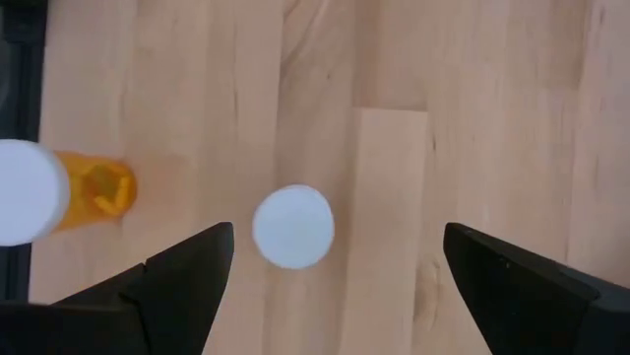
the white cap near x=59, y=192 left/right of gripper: Left
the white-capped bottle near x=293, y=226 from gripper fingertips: 2.6 cm
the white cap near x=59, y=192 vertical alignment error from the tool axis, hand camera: Up by 0.4 cm
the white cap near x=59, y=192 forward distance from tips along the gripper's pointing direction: 2.7 cm
